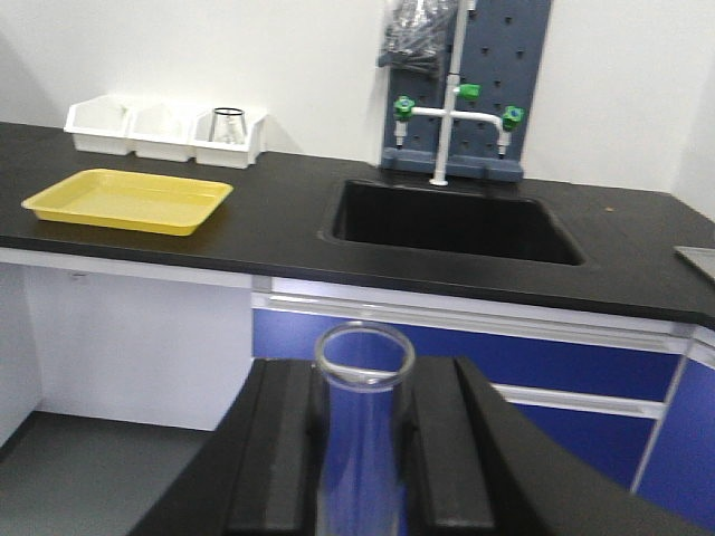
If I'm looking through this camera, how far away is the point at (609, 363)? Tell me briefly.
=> Maybe 103 cm.
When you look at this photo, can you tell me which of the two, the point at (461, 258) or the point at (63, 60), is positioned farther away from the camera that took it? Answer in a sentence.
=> The point at (63, 60) is the farther one.
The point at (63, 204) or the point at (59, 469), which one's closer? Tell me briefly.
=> Going with the point at (63, 204).
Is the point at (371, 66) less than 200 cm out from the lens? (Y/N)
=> Y
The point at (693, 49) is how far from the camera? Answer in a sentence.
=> I'd say 148 cm.
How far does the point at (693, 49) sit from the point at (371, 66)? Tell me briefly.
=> About 86 cm apart.
